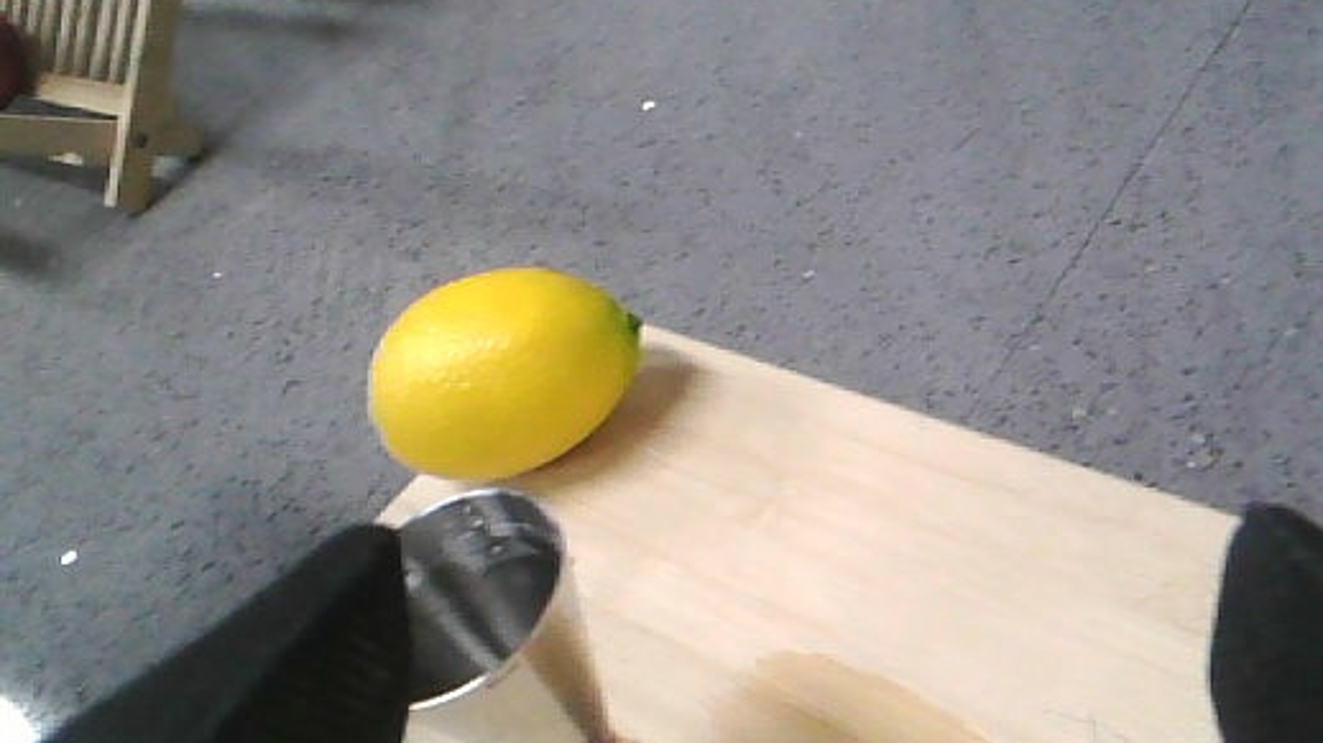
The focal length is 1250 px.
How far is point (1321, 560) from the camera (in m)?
0.10
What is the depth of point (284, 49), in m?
0.79
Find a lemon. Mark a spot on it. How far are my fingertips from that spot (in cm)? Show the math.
Where the fingertips would meet: at (834, 604), depth ≈ 11.7 cm
Lemon: at (501, 366), depth ≈ 37.2 cm
Ahead = object depth − fingertip depth = 37.2 − 11.7 = 25.5 cm
Right of the fingertips ≈ -9.7 cm
Down from the fingertips ≈ -0.2 cm
Distance = √(ahead² + right² + down²) = √(25.5² + (-9.7)² + (-0.2)²) = 27.3 cm
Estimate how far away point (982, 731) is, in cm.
30.2
